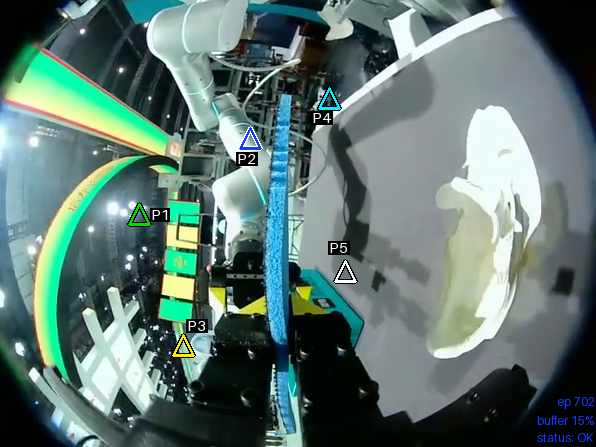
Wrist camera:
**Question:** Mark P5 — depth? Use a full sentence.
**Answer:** The z-distance from the camera to mark P5 is 1.8 feet.

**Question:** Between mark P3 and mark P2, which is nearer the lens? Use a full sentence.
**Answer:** Between mark P2 and mark P3, the one more in the foreground is mark P2.

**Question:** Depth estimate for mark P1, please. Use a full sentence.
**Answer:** Mark P1 sits 14.6 feet from the camera.

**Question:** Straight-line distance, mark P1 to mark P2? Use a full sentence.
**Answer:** Mark P1 and mark P2 are 19.2 feet apart.

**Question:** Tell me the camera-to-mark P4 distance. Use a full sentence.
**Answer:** Mark P4 lies at roughly 7.8 feet from the camera.

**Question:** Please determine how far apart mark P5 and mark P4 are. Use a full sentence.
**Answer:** A string stretched from mark P5 to mark P4 would measure 8.8 feet.

